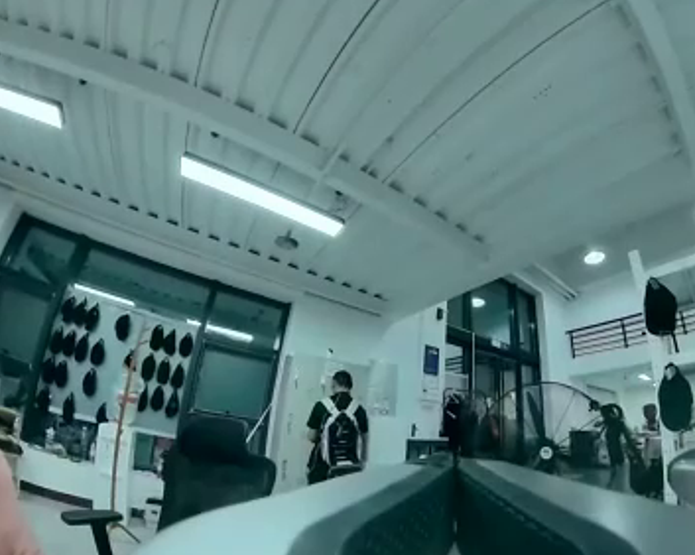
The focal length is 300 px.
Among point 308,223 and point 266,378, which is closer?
point 308,223

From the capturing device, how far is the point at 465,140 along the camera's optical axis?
174.9 cm

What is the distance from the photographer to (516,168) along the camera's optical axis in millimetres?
1803

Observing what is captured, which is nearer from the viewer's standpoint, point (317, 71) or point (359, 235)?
point (317, 71)

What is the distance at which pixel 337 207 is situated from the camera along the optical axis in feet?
8.533

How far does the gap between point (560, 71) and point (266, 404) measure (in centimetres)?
393.0

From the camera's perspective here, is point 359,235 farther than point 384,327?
No

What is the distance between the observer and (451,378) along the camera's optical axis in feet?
14.468

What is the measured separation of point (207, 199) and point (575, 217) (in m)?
3.234

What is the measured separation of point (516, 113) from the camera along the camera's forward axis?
146.6 cm

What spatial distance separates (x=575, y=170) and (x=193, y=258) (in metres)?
3.679

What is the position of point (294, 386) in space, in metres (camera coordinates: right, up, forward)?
(-0.556, -1.048, 2.897)

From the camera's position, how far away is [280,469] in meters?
2.524

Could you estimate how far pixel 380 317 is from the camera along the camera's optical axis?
4114 millimetres

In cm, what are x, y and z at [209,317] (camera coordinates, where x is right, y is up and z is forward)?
(-160.3, -42.9, 351.0)

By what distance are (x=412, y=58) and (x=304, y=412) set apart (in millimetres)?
2937

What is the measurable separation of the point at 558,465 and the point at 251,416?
312.3 cm

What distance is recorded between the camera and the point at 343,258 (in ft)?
11.120

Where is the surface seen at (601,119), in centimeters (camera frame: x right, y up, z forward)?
(140.4, 103.5, 126.0)

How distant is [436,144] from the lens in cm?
184.1

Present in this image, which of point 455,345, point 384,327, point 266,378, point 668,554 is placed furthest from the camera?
point 455,345

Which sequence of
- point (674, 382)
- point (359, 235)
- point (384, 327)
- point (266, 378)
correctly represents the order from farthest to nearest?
point (384, 327) → point (266, 378) → point (359, 235) → point (674, 382)

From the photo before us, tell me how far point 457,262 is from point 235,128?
2.269 metres
